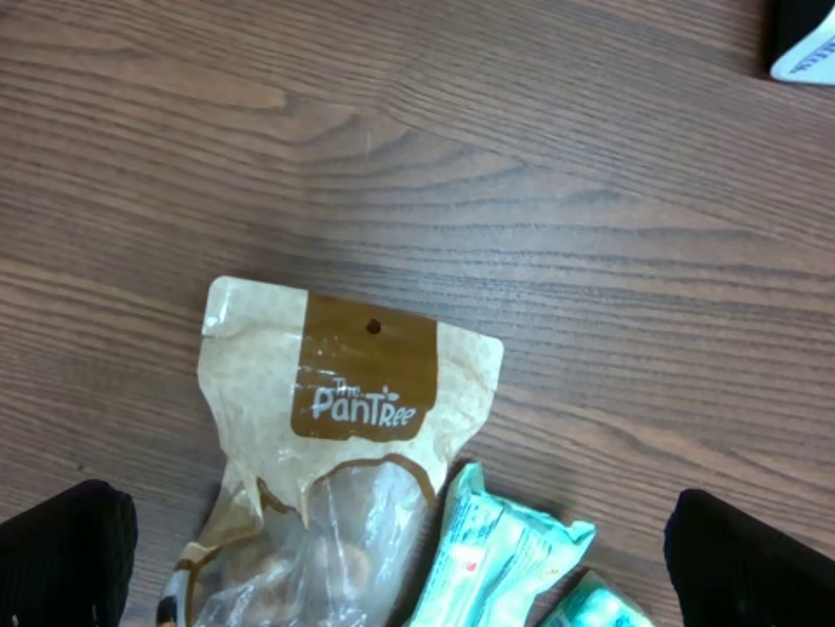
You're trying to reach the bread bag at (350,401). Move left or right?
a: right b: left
b
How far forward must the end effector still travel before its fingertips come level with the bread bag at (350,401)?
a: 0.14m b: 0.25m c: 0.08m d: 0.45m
a
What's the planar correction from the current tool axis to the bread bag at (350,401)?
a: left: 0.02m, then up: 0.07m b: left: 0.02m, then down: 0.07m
b
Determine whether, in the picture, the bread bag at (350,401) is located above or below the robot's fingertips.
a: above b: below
a
